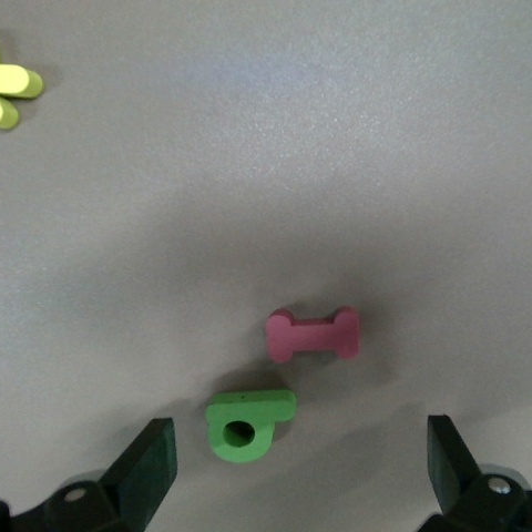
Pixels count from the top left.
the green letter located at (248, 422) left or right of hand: left
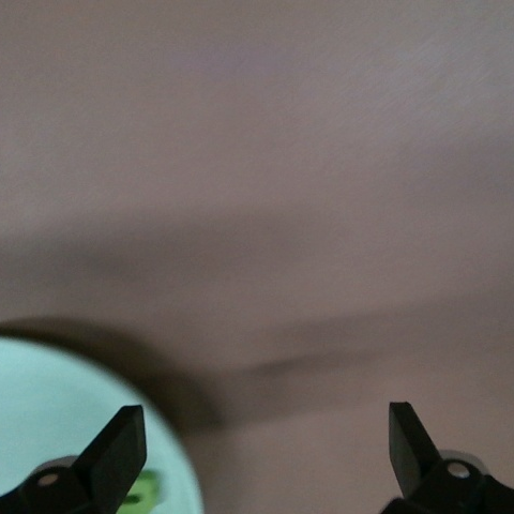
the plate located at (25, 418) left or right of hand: left
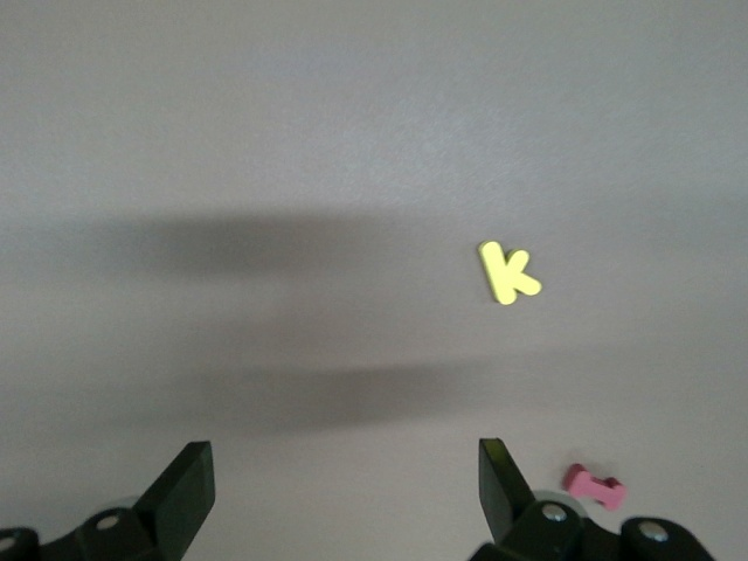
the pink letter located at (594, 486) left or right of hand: right
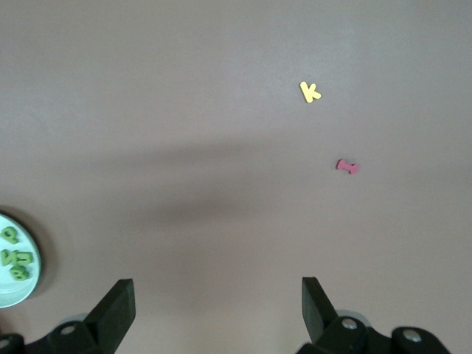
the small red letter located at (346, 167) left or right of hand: right
